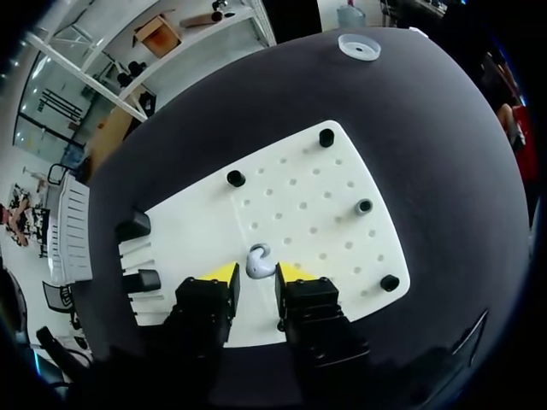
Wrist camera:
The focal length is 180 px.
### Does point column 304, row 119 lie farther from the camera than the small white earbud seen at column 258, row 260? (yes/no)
Yes

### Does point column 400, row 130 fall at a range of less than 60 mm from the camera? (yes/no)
No

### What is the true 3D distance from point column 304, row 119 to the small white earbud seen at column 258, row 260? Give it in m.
Around 0.132 m.

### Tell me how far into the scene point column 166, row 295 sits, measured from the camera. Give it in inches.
Roughly 5.9 in from the viewpoint.

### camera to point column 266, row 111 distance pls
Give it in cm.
Around 17.1 cm.

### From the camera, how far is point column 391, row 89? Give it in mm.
Point column 391, row 89 sits about 137 mm away.

